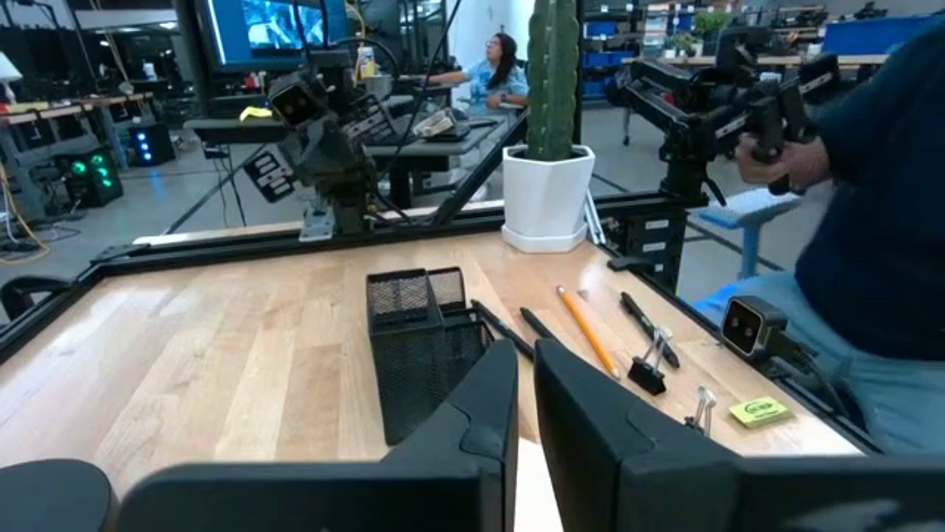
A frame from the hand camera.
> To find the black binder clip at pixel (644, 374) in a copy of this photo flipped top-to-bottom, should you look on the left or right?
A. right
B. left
A. right
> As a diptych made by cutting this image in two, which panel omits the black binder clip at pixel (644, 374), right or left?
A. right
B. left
B. left
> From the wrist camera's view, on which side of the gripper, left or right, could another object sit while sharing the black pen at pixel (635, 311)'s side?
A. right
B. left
A. right
